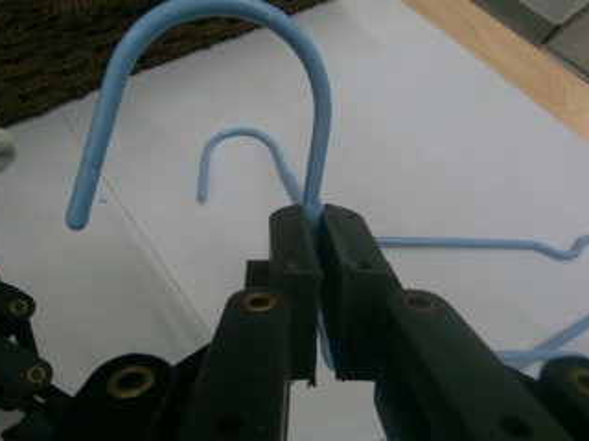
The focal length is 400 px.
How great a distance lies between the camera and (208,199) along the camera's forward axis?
234 millimetres

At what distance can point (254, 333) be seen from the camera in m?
0.062

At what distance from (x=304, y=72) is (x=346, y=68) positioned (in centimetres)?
3.4

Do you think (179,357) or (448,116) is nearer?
(179,357)

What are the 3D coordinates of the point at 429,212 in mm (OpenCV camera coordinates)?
(84, -5, 253)

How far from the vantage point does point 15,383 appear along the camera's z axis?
4.48 inches

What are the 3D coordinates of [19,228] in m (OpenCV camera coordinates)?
(-0.149, 0.004, 0.208)

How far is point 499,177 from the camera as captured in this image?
276 mm

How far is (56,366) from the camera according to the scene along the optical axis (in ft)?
0.592

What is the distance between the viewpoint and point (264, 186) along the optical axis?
24.4cm

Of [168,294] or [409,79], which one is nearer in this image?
[168,294]

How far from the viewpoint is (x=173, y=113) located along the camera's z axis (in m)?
0.261

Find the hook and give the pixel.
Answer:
[306, 56]

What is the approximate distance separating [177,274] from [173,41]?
16.6 centimetres

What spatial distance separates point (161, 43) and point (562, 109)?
1.081 feet

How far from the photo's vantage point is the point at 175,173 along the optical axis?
240mm

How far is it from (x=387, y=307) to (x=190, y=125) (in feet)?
0.720

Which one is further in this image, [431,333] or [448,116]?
[448,116]
